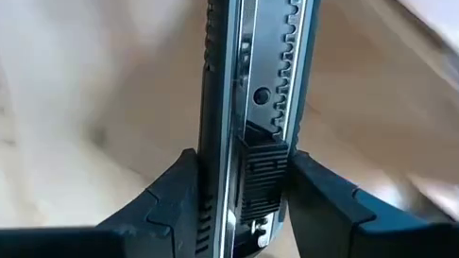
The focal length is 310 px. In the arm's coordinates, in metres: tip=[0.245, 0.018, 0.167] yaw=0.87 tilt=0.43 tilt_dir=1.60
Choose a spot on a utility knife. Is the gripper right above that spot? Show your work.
Utility knife: at (258, 84)
Where the gripper would land: (247, 163)
Error right in the picture ≈ -0.005 m, after correcting for the viewing angle (in raw pixels, the point is right of the landing spot)
Error up in the picture ≈ 0.028 m
Picture right, in the arm's axes = (cos(yaw), sin(yaw)) = (cos(0.87), sin(0.87)) = (0.645, 0.764)
Picture up, in the arm's axes = (-sin(yaw), cos(yaw)) = (-0.764, 0.645)
Move = error right × picture right + error up × picture up = -0.005 × (0.645, 0.764) + 0.028 × (-0.764, 0.645) = (-0.025, 0.014) m
Goal = tip + move = (0.245, 0.018) + (-0.025, 0.014) = (0.220, 0.032) m
Length of the move = √((-0.025)² + 0.014²) = 0.029 m
Lined up (within 0.02 m)? 0.029 ≥ 0.02, so no
